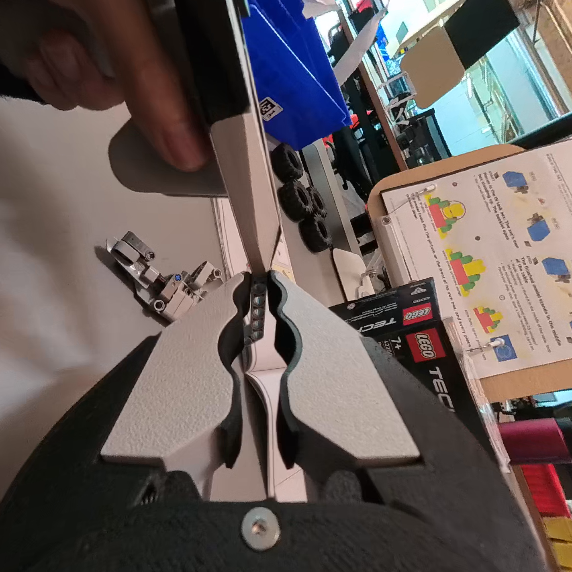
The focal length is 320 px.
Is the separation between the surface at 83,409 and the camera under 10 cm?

yes

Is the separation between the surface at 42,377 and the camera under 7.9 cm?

no

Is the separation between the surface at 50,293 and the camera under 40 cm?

yes

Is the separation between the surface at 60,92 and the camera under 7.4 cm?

no

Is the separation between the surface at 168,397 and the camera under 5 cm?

no

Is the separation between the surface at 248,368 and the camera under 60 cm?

yes

